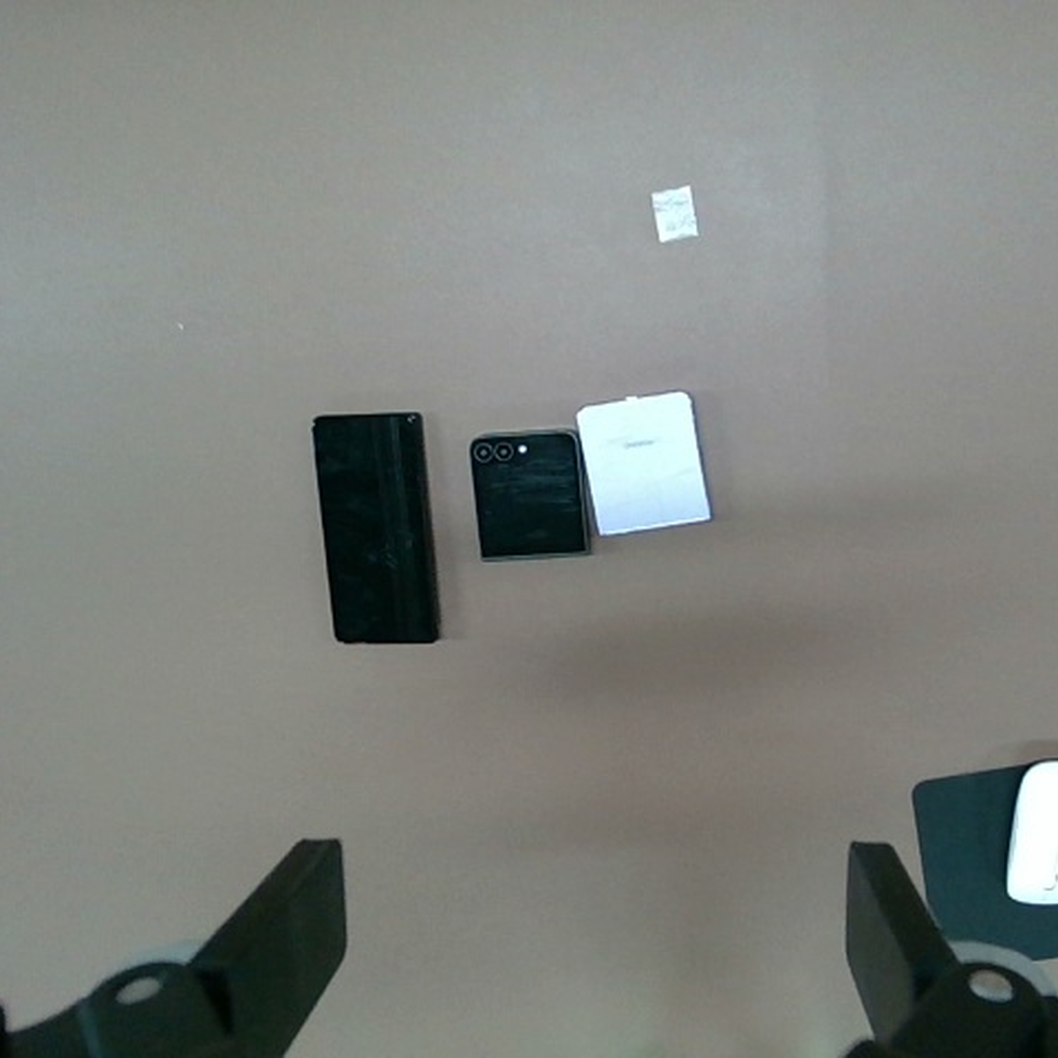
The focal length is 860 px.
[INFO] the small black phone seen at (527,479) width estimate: 7.0 centimetres.
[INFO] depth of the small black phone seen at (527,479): 55.7 centimetres.
